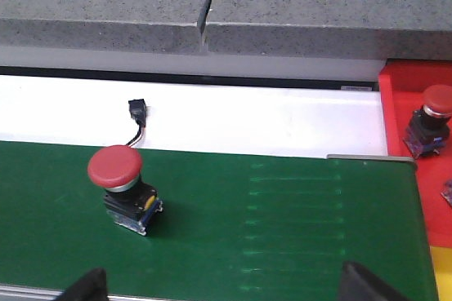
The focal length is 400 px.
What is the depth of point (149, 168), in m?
0.378
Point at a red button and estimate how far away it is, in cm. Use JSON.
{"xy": [115, 165], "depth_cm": 28.8}
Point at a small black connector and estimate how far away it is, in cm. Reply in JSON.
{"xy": [137, 105], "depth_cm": 51.0}
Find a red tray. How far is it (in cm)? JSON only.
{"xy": [402, 79], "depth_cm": 49.1}
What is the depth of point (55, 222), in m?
0.351
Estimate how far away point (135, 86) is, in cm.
55.5
